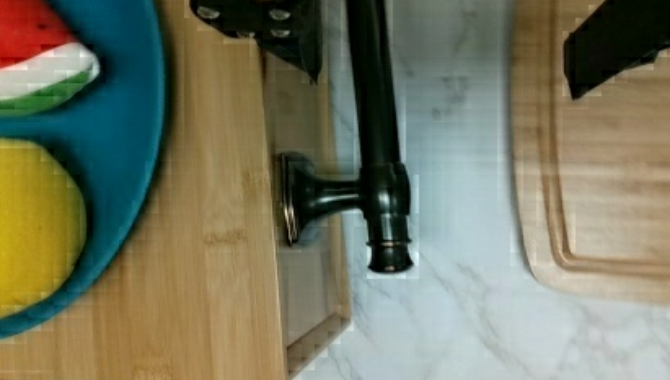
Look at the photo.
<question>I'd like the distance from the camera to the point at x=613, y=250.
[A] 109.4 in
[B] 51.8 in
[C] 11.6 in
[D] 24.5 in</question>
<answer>C</answer>
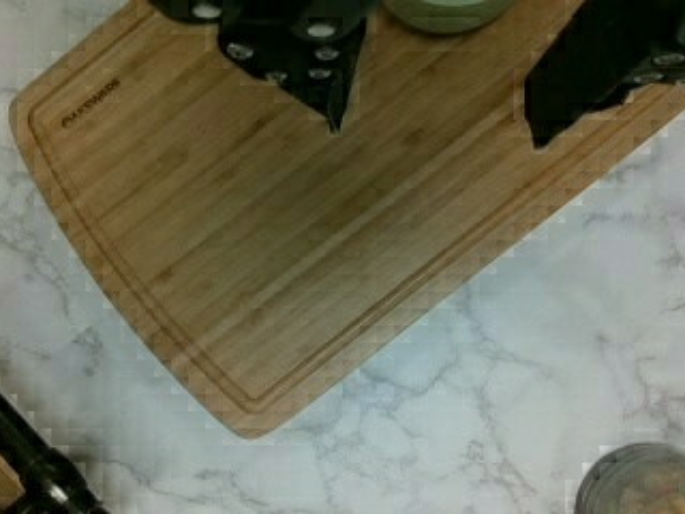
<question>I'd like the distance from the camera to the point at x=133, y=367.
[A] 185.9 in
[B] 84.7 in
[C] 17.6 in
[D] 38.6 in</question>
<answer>C</answer>
